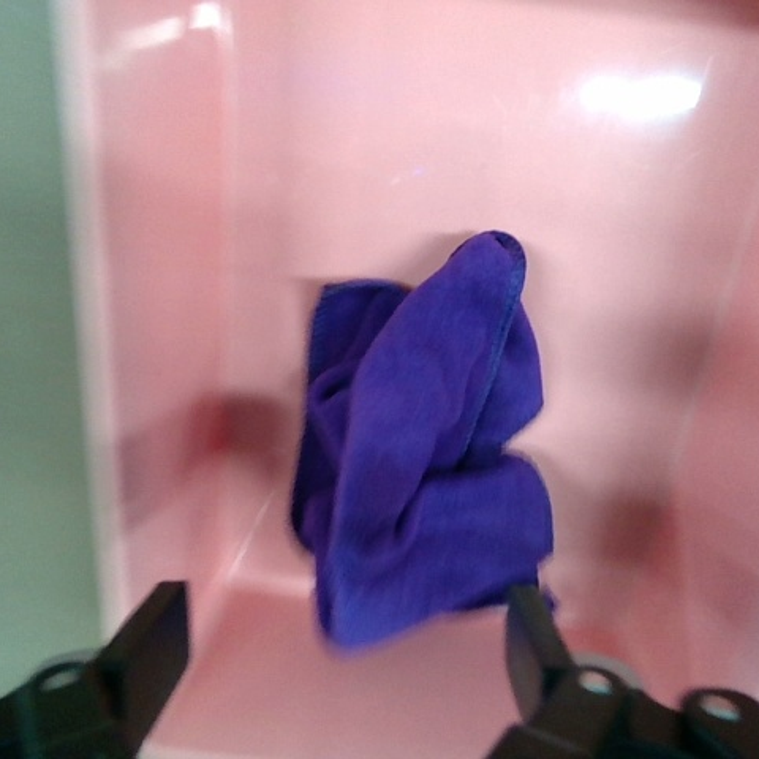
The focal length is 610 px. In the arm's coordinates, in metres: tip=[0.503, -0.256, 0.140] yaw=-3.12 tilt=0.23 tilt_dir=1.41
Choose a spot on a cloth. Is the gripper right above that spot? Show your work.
Cloth: pixel (424, 459)
Going straight down, the gripper lands at: (371, 479)
Gap right in the picture ≈ 0.020 m
Gap up in the picture ≈ 0.000 m
Picture right, in the arm's axes = (cos(yaw), sin(yaw)) = (cos(-3.12), sin(-3.12)) = (-1.000, -0.022)
Picture up, in the arm's axes = (-sin(yaw), cos(yaw)) = (0.022, -1.000)
Move = gap right × picture right + gap up × picture up = 0.020 × (-1.000, -0.022) + 0.000 × (0.022, -1.000) = (-0.020, 0.000) m
New position = tip + move = (0.503, -0.256) + (-0.020, 0.000) = (0.483, -0.256) m
Length of the move = √((-0.020)² + 0.000²) = 0.02000 m
Lined up (within 0.02 m)? 0.02000 ≥ 0.02, so no
